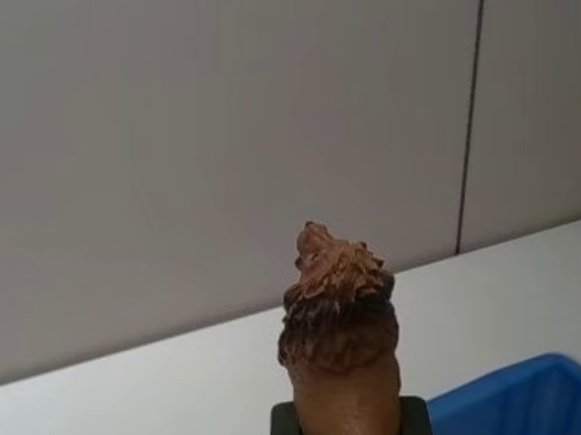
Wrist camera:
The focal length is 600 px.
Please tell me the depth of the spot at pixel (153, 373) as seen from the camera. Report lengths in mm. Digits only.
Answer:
486
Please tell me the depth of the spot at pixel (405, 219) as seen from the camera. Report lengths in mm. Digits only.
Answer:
597
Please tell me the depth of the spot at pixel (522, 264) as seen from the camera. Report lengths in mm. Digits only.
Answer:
615
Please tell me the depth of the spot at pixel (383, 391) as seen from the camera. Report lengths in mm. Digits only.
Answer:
169
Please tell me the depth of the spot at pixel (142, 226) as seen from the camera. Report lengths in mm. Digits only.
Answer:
490
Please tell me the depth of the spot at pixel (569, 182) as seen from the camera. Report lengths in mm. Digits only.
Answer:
674
